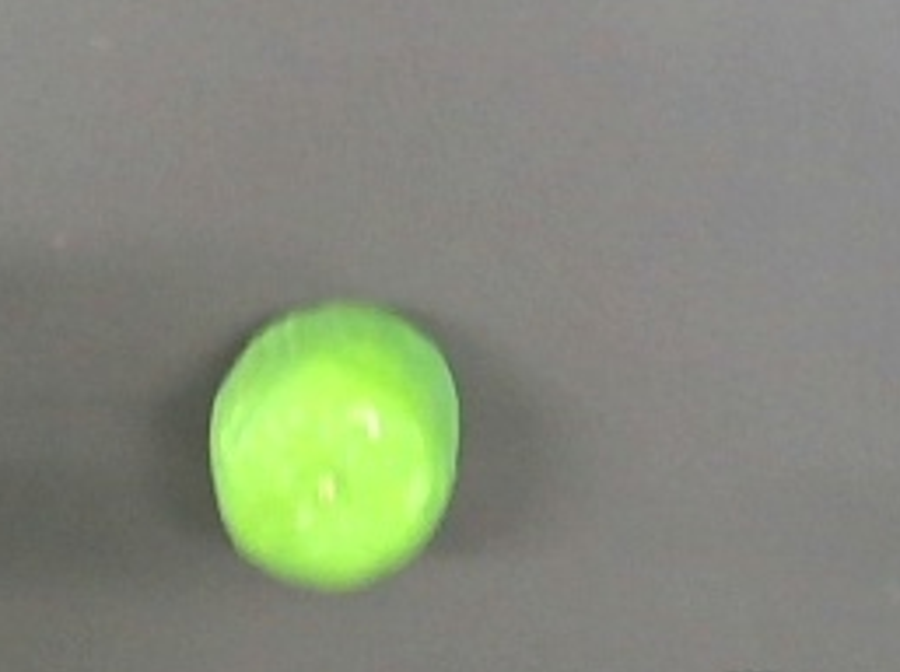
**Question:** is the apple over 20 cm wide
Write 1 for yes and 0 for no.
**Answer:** 0

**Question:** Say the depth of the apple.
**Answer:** Approx. 35.4 cm.

